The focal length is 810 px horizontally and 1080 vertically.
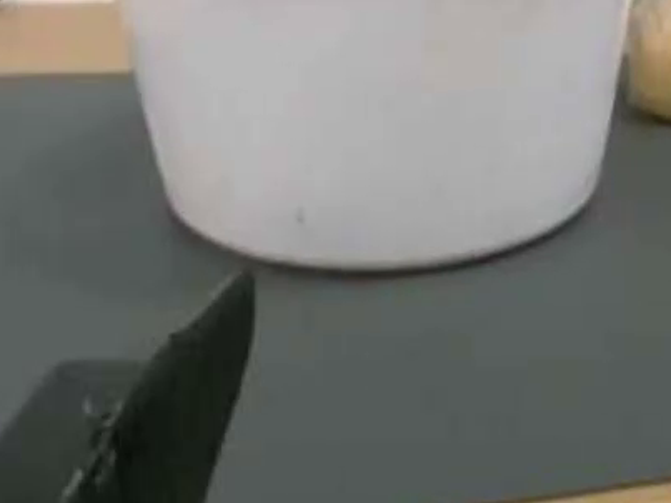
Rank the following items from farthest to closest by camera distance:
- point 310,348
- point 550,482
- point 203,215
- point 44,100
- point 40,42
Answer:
point 40,42 → point 44,100 → point 203,215 → point 310,348 → point 550,482

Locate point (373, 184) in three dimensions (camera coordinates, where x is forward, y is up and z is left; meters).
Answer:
(0.290, 0.018, -0.015)

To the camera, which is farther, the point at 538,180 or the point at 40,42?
the point at 40,42

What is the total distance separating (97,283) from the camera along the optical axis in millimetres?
315

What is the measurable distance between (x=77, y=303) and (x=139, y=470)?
21.3 cm

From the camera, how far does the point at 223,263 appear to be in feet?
1.062

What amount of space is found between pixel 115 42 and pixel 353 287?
409 millimetres

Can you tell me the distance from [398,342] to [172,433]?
0.537 ft

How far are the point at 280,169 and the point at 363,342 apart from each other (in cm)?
5.6

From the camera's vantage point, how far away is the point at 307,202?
0.969 feet

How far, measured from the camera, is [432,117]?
281 millimetres

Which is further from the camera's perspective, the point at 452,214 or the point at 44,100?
the point at 44,100

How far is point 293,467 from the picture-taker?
0.220 meters

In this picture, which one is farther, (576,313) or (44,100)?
(44,100)

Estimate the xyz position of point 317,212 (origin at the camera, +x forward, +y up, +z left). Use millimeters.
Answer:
(296, 10, 5)

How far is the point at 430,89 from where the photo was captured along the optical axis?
0.276 metres

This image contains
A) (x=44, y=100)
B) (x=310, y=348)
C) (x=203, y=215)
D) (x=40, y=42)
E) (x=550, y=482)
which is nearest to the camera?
(x=550, y=482)

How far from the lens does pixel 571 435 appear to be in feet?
0.718

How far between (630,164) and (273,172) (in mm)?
190

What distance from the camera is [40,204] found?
1.254 feet

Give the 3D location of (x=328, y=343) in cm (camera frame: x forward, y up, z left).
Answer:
(27.1, -2.3, 0.1)

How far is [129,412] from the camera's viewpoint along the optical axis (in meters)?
0.100

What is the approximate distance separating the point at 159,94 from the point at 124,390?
0.220m
